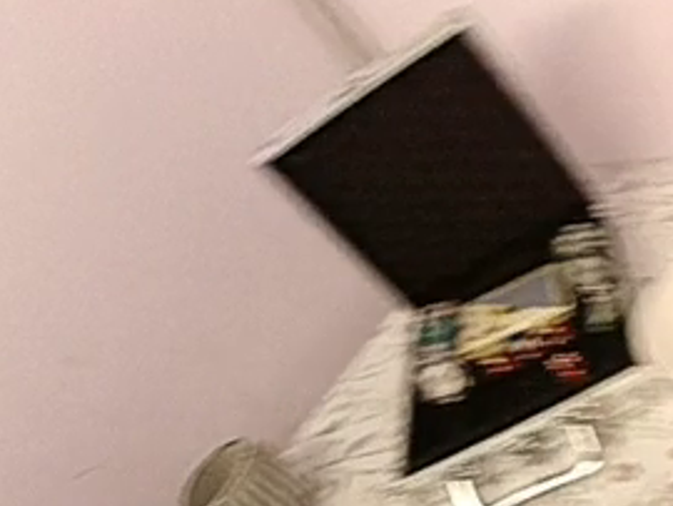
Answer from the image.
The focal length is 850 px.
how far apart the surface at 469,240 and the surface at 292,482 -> 0.254 m
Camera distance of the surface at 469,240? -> 0.712 m
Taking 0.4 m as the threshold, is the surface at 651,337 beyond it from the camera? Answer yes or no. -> yes
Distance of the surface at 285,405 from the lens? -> 0.890 m
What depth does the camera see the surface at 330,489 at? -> 0.710 m
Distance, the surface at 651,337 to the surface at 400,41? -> 0.493 m
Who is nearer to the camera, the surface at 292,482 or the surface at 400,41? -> the surface at 292,482
